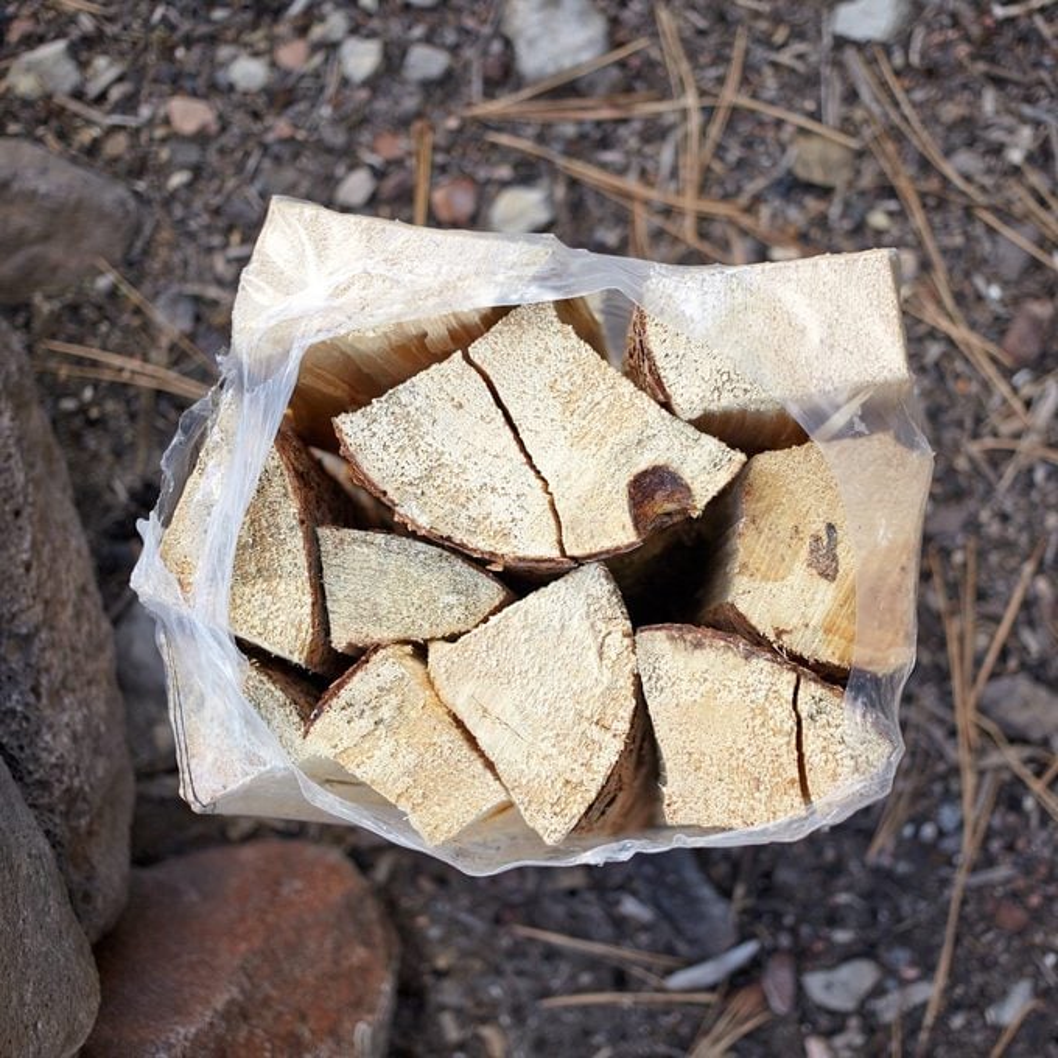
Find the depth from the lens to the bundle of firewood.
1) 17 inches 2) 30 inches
2) 30 inches
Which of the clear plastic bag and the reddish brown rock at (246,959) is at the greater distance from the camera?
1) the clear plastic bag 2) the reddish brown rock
2) the reddish brown rock
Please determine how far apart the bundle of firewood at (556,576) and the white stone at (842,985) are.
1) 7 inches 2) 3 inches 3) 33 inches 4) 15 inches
4) 15 inches
